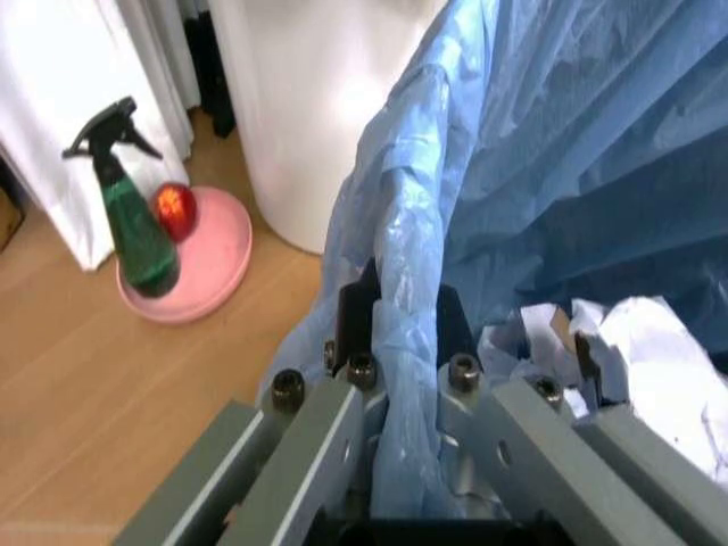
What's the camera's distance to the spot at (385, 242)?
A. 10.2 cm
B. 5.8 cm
A

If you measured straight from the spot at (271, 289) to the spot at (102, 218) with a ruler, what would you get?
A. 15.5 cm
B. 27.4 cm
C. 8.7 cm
B

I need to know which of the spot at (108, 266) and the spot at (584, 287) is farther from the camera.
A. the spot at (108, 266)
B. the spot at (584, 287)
A

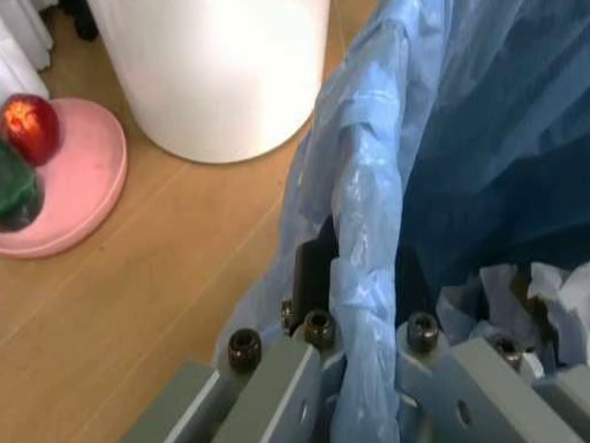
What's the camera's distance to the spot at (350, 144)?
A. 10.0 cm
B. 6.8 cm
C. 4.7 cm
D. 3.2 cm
A

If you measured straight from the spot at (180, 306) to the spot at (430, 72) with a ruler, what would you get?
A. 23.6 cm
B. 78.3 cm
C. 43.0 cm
C

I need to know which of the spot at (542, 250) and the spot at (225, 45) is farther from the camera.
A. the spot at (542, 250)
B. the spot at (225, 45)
B

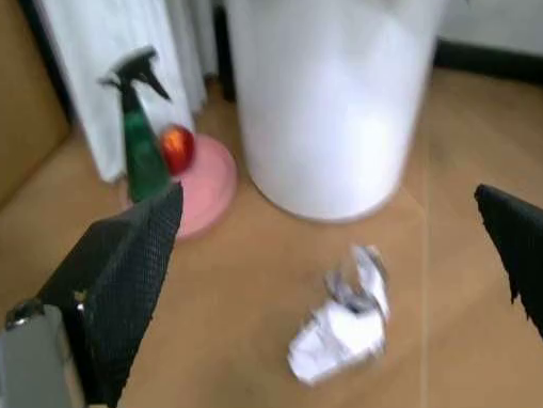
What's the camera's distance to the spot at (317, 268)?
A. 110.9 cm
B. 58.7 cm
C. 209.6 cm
B

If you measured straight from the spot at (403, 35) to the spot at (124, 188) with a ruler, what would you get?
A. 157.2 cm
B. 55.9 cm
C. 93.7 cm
B

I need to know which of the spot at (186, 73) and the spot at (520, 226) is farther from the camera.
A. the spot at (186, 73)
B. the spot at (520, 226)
A

